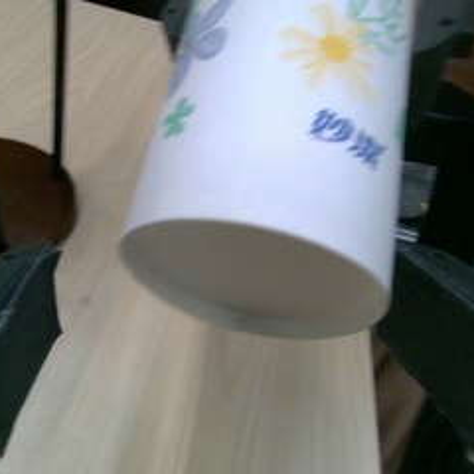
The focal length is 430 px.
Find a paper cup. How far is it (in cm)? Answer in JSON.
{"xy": [257, 239], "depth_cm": 7.0}
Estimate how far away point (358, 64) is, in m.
0.077
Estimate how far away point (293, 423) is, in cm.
19.1
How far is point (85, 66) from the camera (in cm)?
39.1
